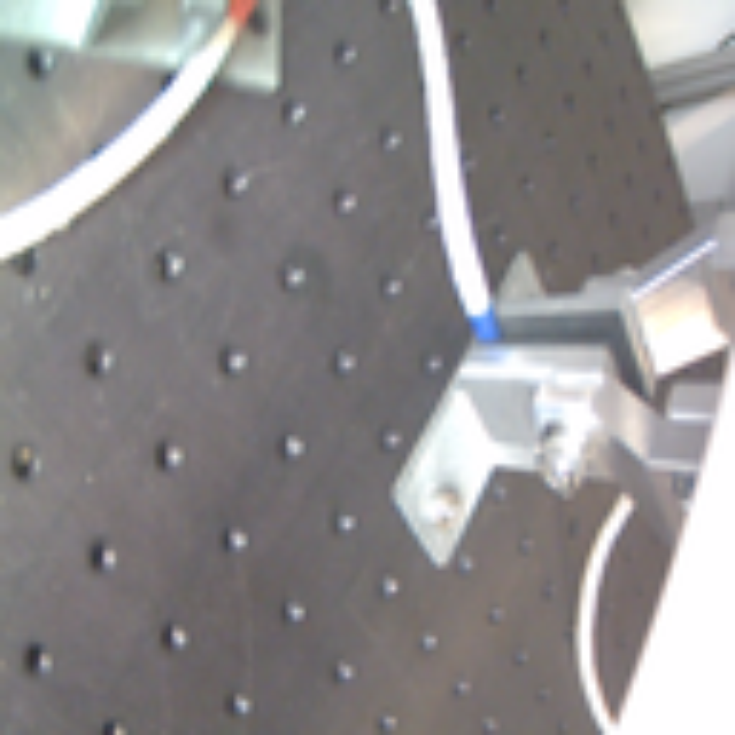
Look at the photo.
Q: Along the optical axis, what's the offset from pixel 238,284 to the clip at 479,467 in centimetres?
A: 3.6 centimetres.
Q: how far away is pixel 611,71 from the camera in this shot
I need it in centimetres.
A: 30.0 centimetres.
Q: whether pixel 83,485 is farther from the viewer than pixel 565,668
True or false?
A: False.
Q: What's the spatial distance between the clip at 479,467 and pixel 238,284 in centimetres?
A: 9.3 centimetres.
